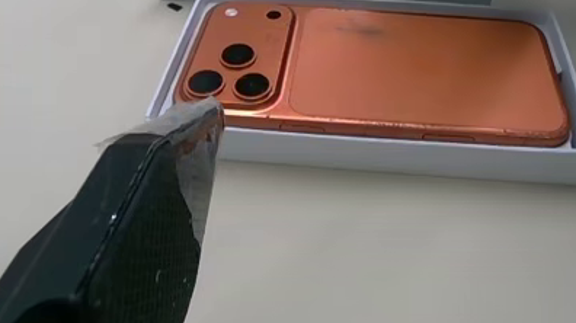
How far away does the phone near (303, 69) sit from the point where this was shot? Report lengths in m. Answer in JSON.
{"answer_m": 0.25}

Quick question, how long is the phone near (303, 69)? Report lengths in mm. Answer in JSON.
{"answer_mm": 160}

